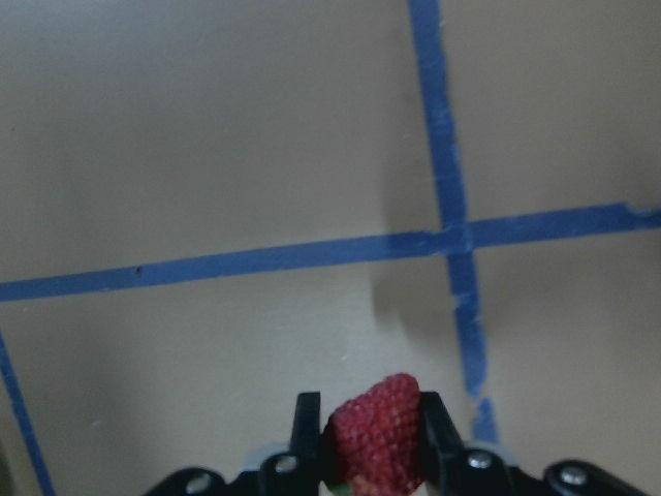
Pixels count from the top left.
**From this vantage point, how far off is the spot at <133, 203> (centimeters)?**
The spot at <133, 203> has a depth from the camera of 20.5 cm.

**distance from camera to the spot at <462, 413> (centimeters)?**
The spot at <462, 413> has a depth from the camera of 18.7 cm.

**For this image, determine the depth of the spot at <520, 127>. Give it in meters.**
The spot at <520, 127> appears at a camera distance of 0.158 m.

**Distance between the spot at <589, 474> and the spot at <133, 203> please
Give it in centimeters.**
The distance from the spot at <589, 474> to the spot at <133, 203> is 18.7 cm.

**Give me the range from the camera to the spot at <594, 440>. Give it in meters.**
In this image, the depth of the spot at <594, 440> is roughly 0.175 m.

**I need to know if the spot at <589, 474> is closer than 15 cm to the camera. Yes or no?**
Yes

